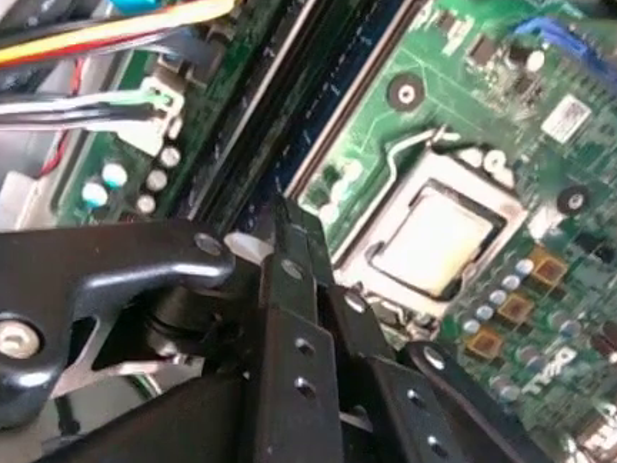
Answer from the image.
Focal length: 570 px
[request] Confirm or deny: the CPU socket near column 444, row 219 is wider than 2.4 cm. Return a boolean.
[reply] true
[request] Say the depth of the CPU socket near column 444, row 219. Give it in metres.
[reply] 0.196
